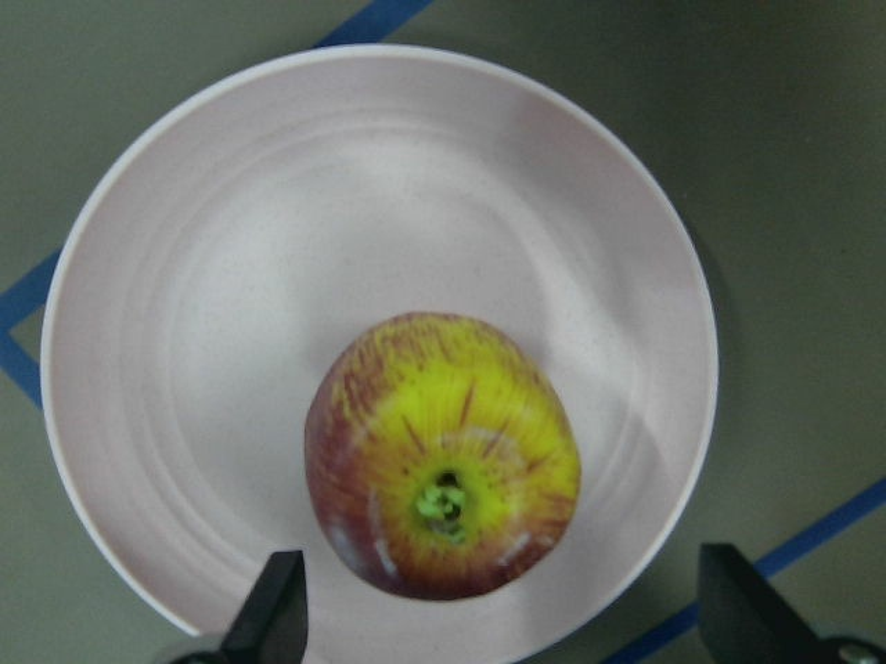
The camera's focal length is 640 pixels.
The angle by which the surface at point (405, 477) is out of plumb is 75°.
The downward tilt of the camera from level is 75°.
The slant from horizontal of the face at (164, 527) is 48°.
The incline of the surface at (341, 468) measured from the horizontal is 40°.
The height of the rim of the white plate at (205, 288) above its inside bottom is 2.1 centimeters.
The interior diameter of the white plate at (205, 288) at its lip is 19.3 centimeters.
